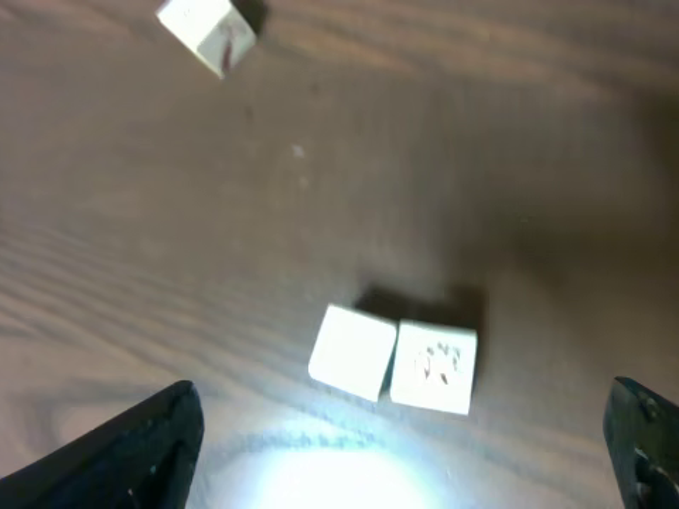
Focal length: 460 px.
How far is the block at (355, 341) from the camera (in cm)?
18.5
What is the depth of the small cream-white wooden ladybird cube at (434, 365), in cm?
17.4
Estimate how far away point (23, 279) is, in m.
0.256
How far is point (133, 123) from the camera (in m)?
0.260
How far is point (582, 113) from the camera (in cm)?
21.6
